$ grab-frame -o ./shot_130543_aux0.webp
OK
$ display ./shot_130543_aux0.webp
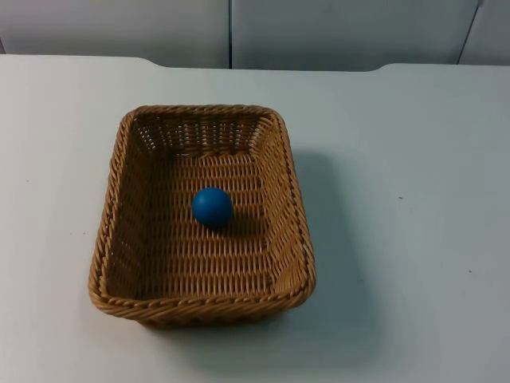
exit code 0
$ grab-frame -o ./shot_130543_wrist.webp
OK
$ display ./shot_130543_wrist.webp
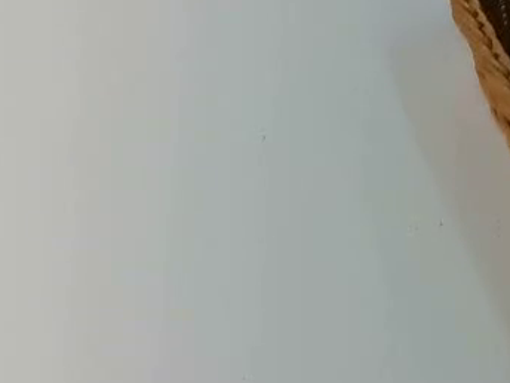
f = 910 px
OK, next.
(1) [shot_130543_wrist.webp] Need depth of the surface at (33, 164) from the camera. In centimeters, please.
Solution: 54.5 cm
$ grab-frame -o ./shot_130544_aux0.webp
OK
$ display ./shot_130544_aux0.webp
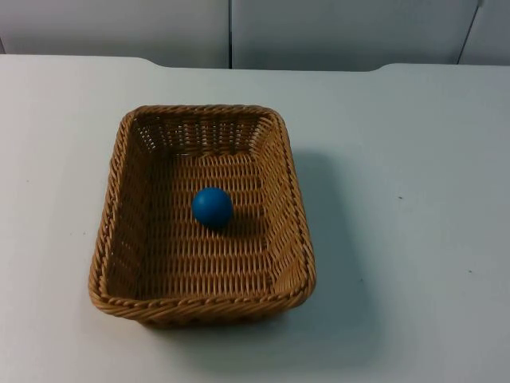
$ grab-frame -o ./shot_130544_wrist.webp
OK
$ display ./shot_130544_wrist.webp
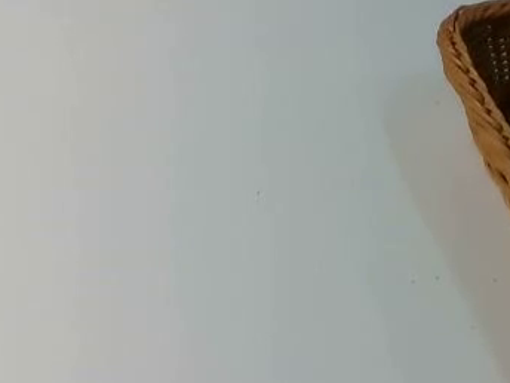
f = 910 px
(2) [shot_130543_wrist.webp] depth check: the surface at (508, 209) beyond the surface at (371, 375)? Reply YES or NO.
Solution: YES
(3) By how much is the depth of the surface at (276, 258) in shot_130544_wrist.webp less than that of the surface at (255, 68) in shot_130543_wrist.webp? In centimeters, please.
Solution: 8.3 cm
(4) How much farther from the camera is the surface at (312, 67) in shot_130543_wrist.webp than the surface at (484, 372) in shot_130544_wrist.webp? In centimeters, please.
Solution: 14.2 cm
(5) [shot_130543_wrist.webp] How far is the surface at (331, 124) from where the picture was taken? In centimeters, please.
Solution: 56.0 cm
